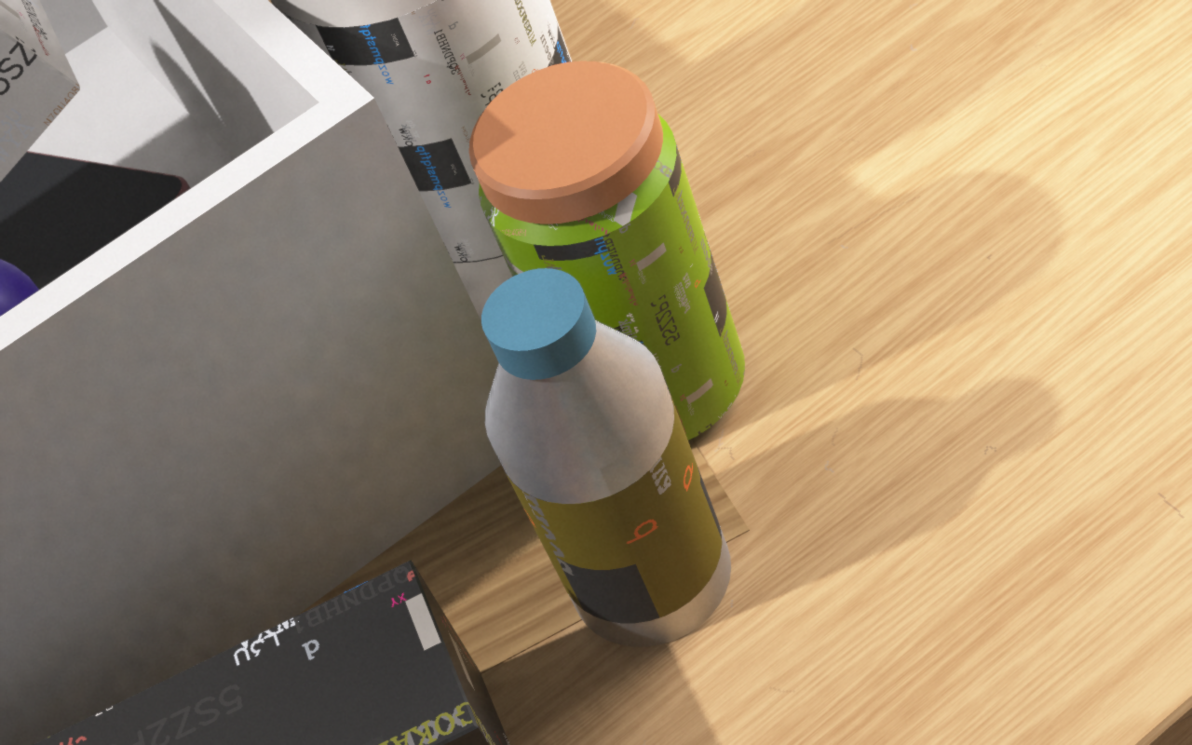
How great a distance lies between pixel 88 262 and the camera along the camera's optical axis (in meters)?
0.54

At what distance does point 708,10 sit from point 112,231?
0.27 m

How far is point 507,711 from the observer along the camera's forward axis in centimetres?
60.8

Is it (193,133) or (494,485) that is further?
(193,133)

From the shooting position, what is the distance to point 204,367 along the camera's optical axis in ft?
1.86

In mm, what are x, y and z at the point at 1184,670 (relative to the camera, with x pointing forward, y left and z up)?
(555, -175, -88)

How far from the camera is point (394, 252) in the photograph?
1.926ft

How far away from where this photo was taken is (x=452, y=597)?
2.104ft

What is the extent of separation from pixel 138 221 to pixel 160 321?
0.846 feet

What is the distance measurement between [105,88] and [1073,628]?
0.53m

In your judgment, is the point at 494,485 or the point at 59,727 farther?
the point at 494,485

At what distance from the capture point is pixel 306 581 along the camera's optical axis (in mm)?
647

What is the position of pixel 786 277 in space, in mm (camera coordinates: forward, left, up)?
(693, -71, 35)

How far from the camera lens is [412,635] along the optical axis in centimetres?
54.9

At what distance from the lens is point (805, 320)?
0.68 m

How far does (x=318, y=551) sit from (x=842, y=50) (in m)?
0.30

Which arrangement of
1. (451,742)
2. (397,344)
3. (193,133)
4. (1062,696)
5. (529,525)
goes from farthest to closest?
(193,133)
(529,525)
(397,344)
(1062,696)
(451,742)
